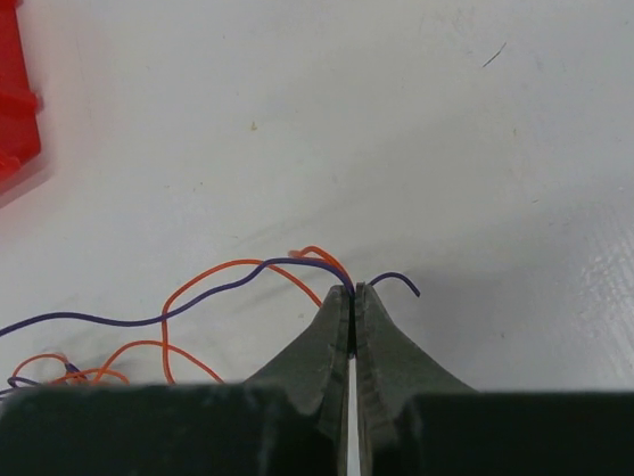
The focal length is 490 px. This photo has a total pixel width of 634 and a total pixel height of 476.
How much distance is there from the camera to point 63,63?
0.338 m

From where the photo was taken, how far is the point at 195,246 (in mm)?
268

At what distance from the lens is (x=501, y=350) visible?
19.2 cm

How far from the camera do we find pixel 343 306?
123 millimetres

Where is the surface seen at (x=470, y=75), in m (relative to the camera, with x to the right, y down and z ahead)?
(0.068, -0.071, 0.211)

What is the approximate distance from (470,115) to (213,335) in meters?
0.164

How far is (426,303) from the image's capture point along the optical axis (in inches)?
8.19

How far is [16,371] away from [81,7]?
238mm

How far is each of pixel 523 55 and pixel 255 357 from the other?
184 mm

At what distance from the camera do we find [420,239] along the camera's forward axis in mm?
212

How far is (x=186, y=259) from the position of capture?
270 millimetres

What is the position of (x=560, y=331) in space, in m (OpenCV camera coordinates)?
(0.094, 0.036, 0.182)

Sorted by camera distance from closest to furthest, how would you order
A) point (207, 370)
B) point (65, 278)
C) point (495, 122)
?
point (495, 122) → point (207, 370) → point (65, 278)

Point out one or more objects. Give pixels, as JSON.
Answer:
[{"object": "orange cable", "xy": [169, 303]}, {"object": "purple cable", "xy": [129, 323]}]

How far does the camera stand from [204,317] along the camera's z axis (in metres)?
0.260

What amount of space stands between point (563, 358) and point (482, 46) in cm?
13.6

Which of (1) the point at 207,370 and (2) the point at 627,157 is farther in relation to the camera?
(1) the point at 207,370

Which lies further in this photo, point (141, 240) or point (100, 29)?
point (100, 29)
